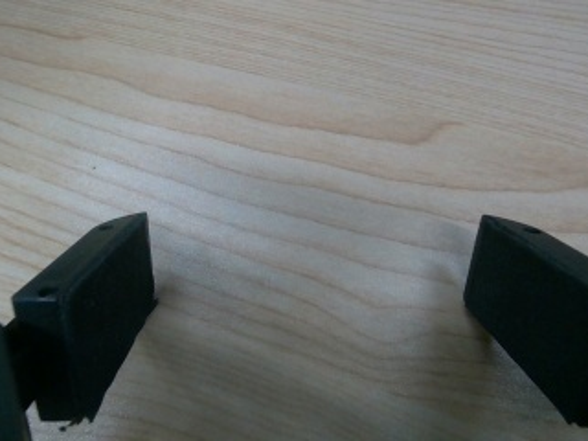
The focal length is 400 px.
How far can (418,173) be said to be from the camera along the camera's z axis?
12.0 centimetres

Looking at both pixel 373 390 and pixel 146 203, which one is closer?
pixel 373 390

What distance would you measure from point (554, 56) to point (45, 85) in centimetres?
17.8

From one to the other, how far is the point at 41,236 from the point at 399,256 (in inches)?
3.84

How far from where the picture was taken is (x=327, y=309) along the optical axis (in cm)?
10.0

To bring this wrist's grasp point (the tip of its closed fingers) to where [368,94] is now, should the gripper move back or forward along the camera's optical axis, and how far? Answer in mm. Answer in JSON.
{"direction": "forward", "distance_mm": 21}

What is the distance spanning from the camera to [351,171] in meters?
0.119

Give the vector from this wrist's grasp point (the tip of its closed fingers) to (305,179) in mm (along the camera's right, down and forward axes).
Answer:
(2, -19, 5)

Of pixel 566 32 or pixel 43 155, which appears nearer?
pixel 43 155

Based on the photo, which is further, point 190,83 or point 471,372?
point 190,83

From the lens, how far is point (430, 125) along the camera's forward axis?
0.129 m

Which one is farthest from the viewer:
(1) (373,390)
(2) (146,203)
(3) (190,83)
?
(3) (190,83)

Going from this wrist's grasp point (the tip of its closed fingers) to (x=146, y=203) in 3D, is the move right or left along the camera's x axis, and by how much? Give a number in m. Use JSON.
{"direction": "left", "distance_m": 0.044}

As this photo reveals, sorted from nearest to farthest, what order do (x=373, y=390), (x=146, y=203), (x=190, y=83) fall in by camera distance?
(x=373, y=390)
(x=146, y=203)
(x=190, y=83)

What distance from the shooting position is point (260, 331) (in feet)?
0.316

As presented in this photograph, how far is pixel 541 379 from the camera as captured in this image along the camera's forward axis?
7.2 cm

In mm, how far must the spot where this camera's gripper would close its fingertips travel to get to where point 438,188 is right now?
43

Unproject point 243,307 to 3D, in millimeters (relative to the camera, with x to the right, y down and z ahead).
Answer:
(-13, 22, 99)

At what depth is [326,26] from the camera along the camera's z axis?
0.490 feet

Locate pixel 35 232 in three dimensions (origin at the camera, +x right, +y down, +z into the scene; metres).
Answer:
(-0.072, 0.003, 0.106)

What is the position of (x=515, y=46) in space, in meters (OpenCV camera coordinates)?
(0.079, -0.062, 0.148)

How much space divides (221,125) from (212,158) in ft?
0.043

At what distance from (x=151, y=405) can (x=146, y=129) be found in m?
0.081

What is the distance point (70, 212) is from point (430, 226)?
0.101m

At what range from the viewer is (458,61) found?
143mm

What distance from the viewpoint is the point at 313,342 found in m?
0.096

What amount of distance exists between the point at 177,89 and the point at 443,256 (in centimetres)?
9.8
